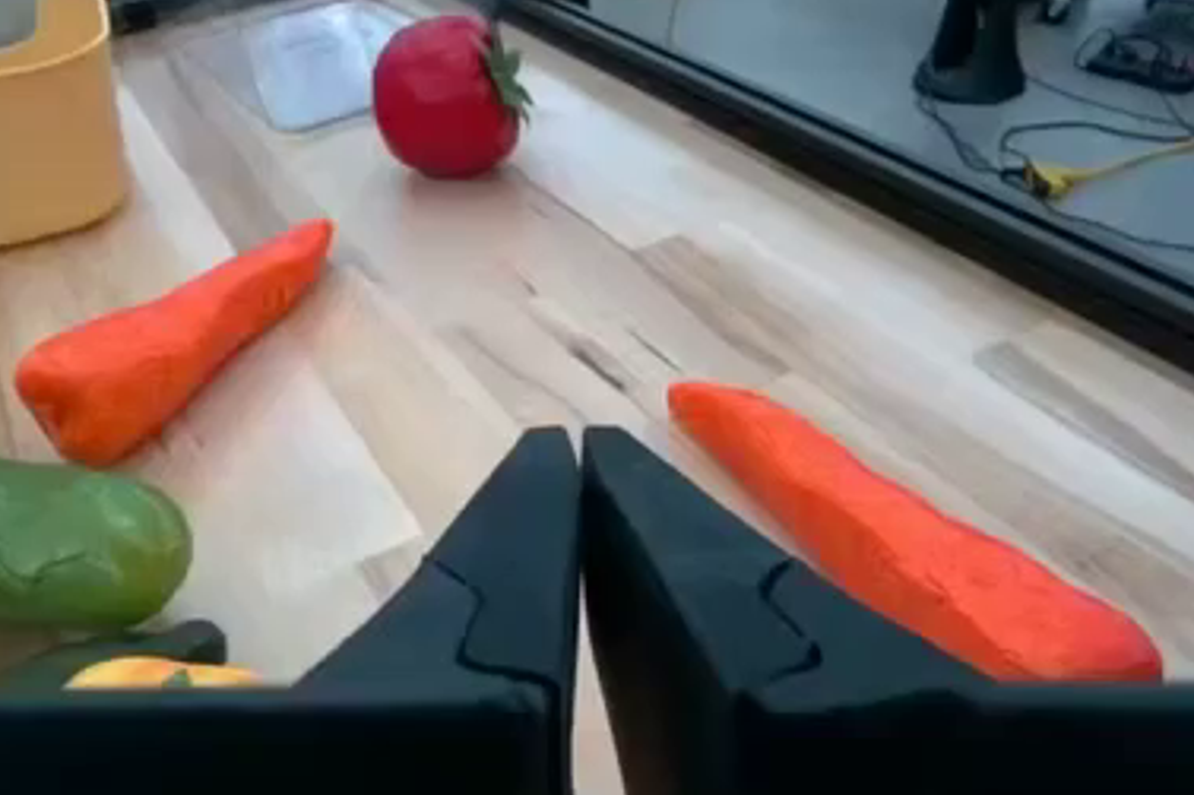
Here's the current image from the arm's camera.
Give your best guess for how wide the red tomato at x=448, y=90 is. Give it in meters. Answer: Around 0.066 meters across.
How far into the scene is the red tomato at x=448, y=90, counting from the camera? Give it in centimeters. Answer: It's about 43.1 centimeters away.
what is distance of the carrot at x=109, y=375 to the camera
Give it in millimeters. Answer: It's 301 millimeters away.
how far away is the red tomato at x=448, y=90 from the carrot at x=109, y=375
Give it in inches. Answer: I get 7.7 inches.
